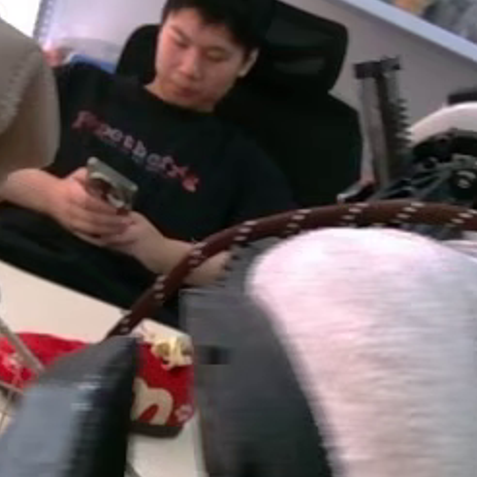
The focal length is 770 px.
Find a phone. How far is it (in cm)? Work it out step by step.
Position in the image: (105, 185)
Endpoints: (88, 171), (133, 202)
Span in pixels = √((133 - 88)² + (202 - 171)²) = 55 px
Physical span ≈ 7.3 cm
Distance = focal length × physical span / span in pixels = 770 × 7.3 / 55 = 102.2 cm
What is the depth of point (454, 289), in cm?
8.2
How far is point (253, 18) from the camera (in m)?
1.235
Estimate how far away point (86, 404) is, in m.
0.072
